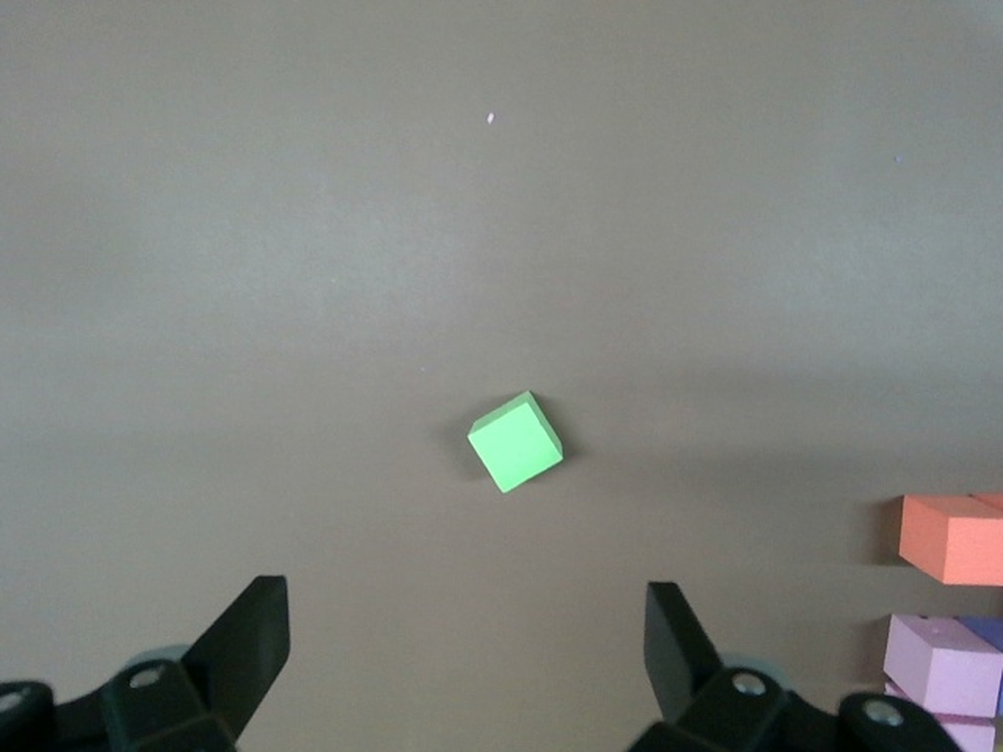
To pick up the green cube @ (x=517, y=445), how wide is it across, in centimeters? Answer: 6.6 cm
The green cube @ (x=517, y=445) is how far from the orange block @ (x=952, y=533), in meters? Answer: 0.372 m
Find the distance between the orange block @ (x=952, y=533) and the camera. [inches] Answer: 19.9 in
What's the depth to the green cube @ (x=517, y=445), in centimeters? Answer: 52.2 cm
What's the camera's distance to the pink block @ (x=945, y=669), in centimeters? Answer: 52.1 cm
